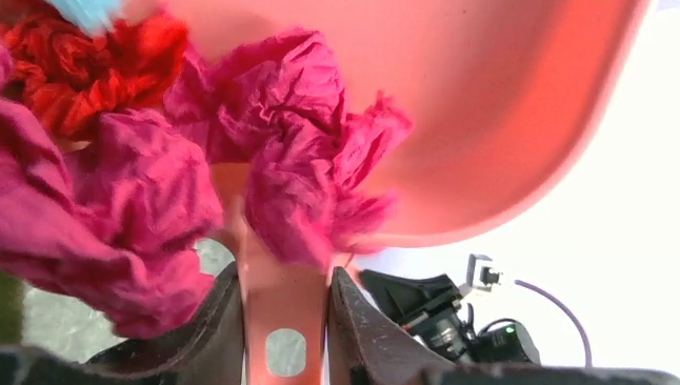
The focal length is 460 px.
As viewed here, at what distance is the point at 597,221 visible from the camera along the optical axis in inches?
33.77

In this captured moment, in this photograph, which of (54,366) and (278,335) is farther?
(278,335)

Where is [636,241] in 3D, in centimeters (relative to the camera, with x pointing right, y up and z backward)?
(52.4, -8.8, -83.2)

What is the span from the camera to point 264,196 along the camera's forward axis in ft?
0.38

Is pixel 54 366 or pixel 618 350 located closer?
pixel 54 366

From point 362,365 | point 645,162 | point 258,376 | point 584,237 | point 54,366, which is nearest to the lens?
point 54,366

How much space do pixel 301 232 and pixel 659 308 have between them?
91.1cm

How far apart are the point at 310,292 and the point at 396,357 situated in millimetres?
55

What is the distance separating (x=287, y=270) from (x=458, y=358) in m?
0.54

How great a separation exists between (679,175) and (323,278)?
0.88 metres

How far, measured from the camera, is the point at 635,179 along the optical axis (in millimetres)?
824

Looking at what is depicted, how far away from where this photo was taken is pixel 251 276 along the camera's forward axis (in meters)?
0.12

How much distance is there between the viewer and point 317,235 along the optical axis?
0.12m

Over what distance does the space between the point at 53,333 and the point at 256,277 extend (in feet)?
1.42

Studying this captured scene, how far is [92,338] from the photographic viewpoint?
0.48 metres

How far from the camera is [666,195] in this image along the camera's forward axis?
806mm

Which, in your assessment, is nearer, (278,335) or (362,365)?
(362,365)

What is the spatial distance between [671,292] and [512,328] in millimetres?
420

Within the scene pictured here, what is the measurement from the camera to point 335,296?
0.11 metres

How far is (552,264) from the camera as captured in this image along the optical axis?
89.4cm

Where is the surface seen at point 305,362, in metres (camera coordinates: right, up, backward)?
(-0.010, -0.049, -0.128)

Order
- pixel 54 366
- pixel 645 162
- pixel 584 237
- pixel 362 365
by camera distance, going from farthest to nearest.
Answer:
pixel 584 237 > pixel 645 162 > pixel 362 365 > pixel 54 366

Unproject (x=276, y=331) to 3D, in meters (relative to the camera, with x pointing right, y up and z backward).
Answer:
(-0.019, -0.040, -0.129)
